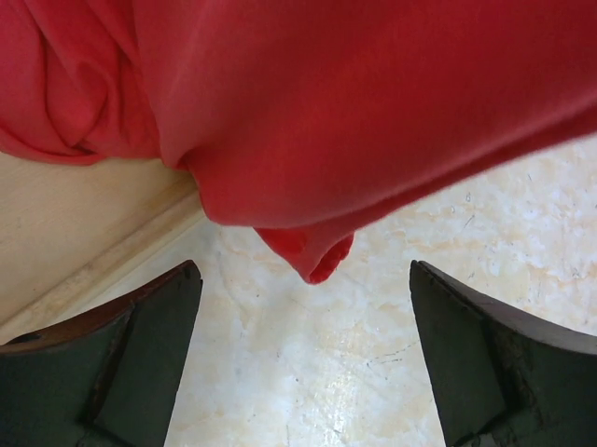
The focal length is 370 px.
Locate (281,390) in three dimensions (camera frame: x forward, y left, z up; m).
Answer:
(0.291, 0.018, -0.134)

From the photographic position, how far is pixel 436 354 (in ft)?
0.392

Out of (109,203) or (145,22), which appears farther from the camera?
(109,203)

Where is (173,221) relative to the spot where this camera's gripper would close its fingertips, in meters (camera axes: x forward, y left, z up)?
(0.093, 0.088, 0.021)

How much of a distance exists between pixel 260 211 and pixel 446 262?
0.273 metres

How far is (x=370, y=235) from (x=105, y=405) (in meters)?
0.281

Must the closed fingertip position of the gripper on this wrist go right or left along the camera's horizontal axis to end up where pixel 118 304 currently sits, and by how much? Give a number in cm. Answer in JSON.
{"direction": "left", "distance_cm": 5.1}

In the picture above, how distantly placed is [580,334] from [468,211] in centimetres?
32.0

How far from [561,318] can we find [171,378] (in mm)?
413

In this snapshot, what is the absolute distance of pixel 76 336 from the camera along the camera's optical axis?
0.075 meters

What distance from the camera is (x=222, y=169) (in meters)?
0.159

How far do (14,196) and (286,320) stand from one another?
0.225 m

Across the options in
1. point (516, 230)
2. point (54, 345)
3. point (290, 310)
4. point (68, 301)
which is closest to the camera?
point (54, 345)

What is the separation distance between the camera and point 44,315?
0.220 meters

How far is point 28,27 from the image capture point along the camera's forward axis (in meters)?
0.194

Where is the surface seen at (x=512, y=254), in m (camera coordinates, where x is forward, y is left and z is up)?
(0.379, -0.219, -0.032)

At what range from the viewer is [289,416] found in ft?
0.948

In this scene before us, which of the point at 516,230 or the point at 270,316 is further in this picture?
the point at 516,230

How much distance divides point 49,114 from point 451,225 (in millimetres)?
345

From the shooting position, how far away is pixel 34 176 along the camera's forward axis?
10.56 inches

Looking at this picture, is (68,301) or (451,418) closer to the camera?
(451,418)

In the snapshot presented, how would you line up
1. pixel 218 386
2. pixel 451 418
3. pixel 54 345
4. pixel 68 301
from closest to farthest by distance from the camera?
pixel 54 345 < pixel 451 418 < pixel 68 301 < pixel 218 386

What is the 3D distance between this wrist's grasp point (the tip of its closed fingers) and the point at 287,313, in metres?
0.166

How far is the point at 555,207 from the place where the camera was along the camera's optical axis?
408 mm

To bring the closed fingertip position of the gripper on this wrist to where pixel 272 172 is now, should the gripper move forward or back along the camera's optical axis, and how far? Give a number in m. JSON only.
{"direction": "back", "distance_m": 0.036}

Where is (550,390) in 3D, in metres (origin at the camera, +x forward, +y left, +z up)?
(0.064, -0.044, -0.030)

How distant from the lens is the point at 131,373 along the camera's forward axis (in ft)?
0.301
